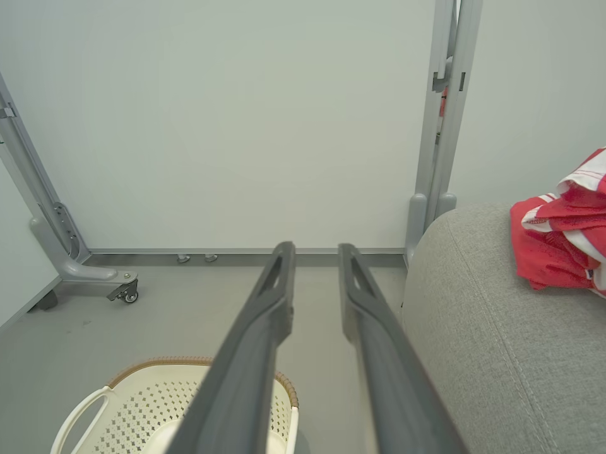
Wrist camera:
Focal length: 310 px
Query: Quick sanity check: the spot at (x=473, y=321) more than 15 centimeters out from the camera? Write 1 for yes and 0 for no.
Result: 1
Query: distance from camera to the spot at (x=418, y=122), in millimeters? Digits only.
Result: 656
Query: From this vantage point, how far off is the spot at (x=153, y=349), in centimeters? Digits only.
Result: 69.0
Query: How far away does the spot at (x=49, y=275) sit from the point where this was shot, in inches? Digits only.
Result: 30.6
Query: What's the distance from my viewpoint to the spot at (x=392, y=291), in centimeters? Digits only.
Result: 78.1
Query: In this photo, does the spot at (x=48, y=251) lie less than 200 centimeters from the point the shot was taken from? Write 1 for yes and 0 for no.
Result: 1
